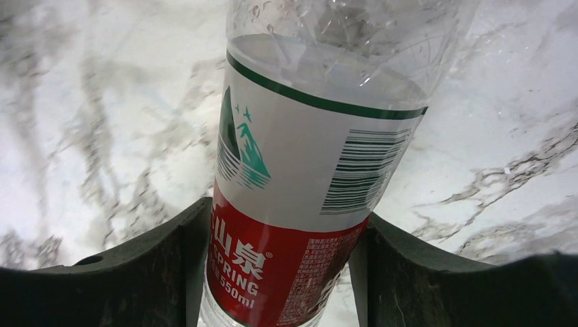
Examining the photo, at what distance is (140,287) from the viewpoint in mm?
73

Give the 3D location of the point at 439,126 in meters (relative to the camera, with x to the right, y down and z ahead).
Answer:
(0.082, -0.022, 0.163)

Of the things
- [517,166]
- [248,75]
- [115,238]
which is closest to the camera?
[248,75]

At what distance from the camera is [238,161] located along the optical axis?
8.6cm

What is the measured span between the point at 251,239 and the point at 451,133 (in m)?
0.13

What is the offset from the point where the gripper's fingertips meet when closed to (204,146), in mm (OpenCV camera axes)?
(-52, -31, 51)

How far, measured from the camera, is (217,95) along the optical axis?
179mm

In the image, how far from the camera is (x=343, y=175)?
8.3 centimetres

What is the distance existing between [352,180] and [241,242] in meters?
0.04

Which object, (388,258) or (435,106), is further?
(435,106)

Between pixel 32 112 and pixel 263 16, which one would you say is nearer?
pixel 263 16

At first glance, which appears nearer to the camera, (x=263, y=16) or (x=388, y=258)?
(x=388, y=258)

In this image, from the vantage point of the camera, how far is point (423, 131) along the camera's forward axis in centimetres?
16.6

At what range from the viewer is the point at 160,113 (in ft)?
0.64

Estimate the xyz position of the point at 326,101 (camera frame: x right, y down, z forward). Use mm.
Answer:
(8, -15, 71)

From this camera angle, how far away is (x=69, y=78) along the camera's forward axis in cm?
19.4

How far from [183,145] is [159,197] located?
0.06 m

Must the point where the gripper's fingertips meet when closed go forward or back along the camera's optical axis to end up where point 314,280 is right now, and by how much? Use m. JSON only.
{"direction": "back", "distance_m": 0.046}

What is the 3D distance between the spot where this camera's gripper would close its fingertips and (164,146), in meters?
0.10

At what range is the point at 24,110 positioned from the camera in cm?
21.5

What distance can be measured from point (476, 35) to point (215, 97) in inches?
5.60

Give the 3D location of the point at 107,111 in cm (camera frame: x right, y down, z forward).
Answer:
(-12.6, -3.7, 20.1)

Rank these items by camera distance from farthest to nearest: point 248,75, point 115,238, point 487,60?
point 115,238, point 487,60, point 248,75

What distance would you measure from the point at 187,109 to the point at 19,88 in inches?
5.00

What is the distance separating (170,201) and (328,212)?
7.07 inches

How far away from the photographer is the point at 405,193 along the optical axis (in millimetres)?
188

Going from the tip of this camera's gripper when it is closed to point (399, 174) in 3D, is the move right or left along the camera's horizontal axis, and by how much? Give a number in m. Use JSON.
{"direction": "right", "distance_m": 0.073}
